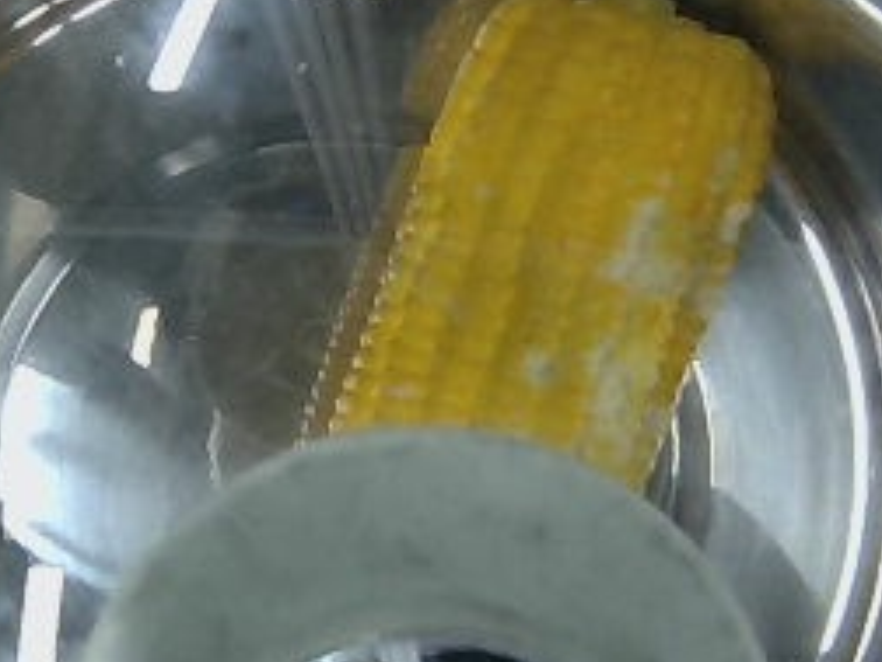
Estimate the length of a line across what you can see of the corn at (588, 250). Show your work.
Real span ~ 5.2 cm
Opposite edges: (406, 179), (719, 302)
Span in pixels = sqrt((719 - 406)**2 + (302 - 179)**2) = 336 px
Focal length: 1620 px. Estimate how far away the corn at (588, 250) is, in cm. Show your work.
Depth = focal length * real span / span in pixels = 1620 * 5.2 / 336 = 25.1 cm
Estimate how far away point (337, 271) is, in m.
0.300
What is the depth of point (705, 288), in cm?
24.8
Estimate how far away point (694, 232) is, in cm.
24.3
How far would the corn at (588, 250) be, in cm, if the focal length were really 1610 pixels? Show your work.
Depth = focal length * real span / span in pixels = 1610 * 5.2 / 336 = 24.9 cm
